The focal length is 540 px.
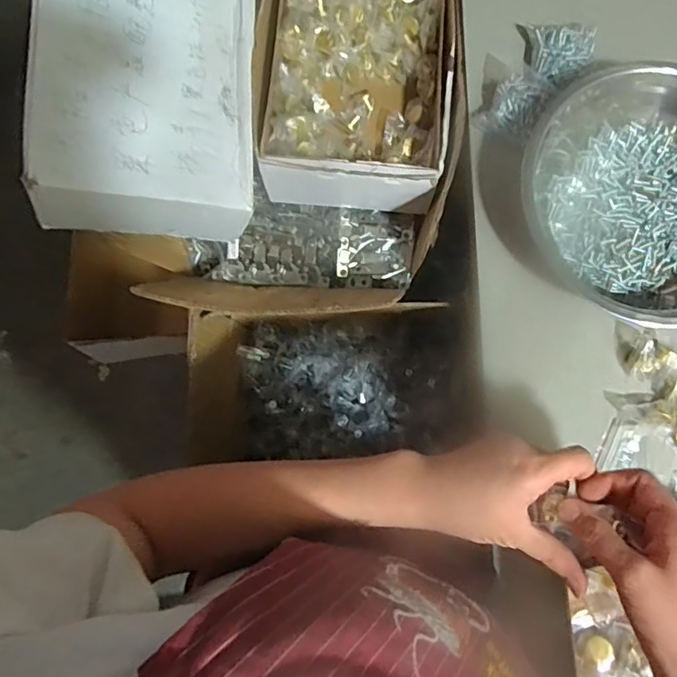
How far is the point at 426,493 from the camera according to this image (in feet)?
1.29

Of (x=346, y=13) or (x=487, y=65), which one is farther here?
(x=346, y=13)

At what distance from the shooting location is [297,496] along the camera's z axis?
40.5cm

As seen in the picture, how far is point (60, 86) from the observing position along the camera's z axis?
51.9 cm

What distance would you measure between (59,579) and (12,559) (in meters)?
0.03

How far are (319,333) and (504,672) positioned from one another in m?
0.52

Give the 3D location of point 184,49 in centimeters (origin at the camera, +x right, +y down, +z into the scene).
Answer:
(-15.1, -29.3, 56.8)

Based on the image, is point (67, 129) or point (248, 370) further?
point (248, 370)

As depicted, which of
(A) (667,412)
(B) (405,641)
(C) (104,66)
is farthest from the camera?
(C) (104,66)

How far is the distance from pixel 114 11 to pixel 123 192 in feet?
0.61

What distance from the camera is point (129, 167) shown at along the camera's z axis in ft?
1.73

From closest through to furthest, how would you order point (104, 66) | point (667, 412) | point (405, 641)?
point (405, 641), point (667, 412), point (104, 66)

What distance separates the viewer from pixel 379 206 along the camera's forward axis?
2.079 feet

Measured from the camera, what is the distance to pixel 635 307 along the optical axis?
503 mm

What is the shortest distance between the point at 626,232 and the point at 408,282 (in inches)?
10.25

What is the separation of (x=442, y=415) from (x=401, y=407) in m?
0.06

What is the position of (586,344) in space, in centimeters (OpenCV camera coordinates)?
(25.0, 0.6, 51.3)

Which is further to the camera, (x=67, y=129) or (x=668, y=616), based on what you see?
(x=67, y=129)

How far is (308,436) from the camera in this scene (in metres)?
0.78

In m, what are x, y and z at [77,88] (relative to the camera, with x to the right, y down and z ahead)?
(-0.231, -0.228, 0.524)

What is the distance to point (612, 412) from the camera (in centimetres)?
49.6

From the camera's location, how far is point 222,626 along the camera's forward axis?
25.6 cm

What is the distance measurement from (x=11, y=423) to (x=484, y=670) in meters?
1.38
